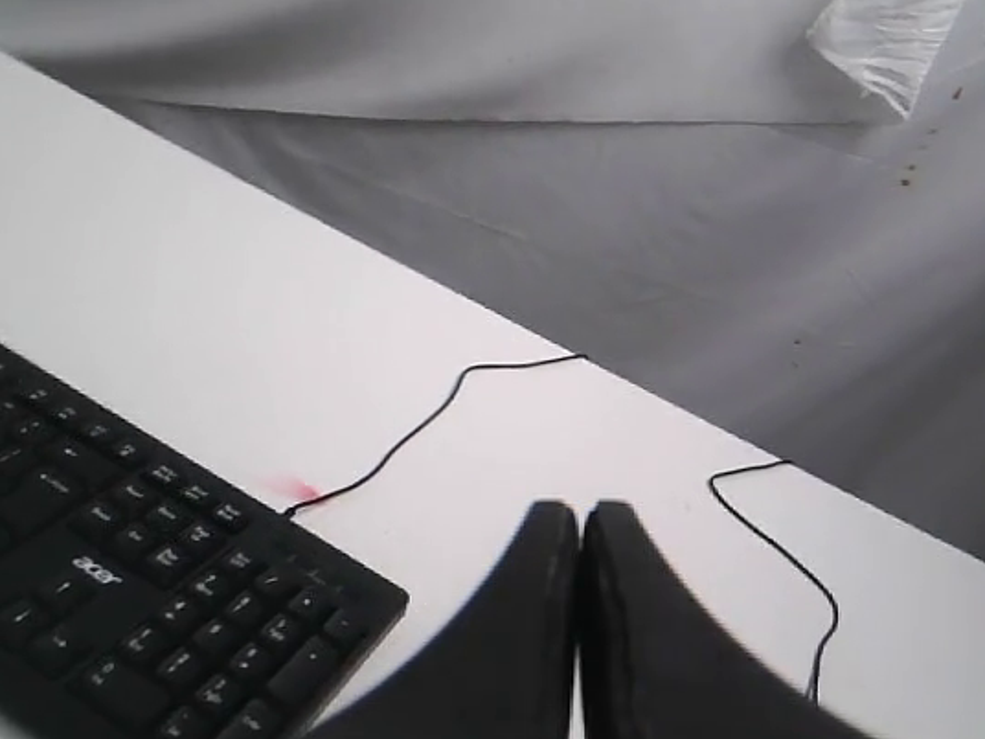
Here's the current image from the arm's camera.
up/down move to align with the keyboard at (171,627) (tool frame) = Down: 16 centimeters.
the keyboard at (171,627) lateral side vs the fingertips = Left.
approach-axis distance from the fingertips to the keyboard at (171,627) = 21 centimeters.
